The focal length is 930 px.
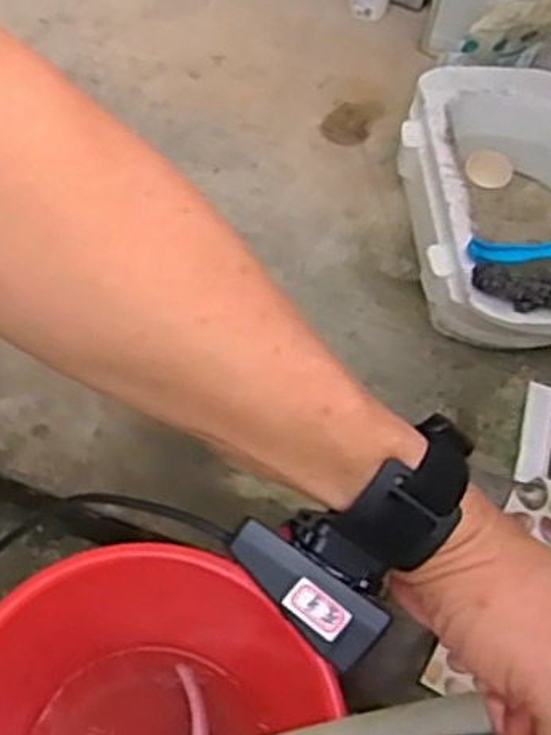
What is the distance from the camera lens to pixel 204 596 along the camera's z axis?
1.092 metres

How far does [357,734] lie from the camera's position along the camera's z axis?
0.527 m

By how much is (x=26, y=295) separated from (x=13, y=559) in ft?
3.251

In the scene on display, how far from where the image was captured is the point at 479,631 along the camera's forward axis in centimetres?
34.0

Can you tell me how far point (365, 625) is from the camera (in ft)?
1.183

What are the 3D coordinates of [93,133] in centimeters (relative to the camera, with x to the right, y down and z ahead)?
(-6.0, -7.7, 30.0)

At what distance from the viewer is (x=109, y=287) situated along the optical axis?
0.302 meters

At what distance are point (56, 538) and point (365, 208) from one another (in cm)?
67.3

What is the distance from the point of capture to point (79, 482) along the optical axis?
3.946ft

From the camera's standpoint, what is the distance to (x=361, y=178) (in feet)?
5.000

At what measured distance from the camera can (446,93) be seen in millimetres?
1398

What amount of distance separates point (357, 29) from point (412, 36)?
9.9 centimetres

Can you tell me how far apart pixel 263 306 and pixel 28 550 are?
98.8 cm

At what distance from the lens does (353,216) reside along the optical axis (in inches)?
56.33

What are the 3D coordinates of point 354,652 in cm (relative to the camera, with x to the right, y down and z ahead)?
(3.0, 11.0, 36.2)

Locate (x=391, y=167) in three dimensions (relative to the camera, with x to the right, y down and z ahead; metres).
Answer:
(0.184, -0.323, 1.521)
